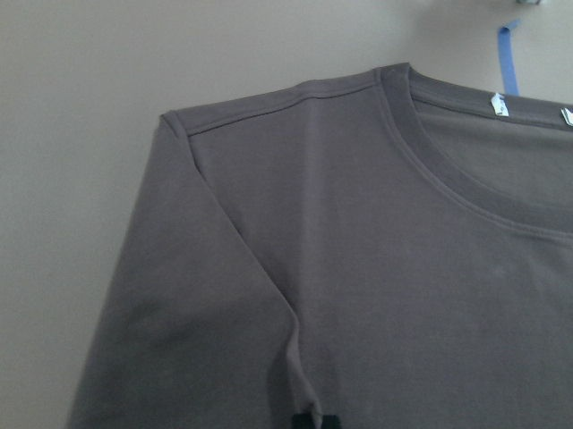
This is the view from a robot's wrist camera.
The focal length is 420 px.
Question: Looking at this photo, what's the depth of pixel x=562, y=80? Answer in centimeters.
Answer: 29.2cm

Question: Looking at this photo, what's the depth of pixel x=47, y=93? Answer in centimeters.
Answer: 24.4cm

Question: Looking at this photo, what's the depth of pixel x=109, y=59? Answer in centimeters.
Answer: 25.9cm

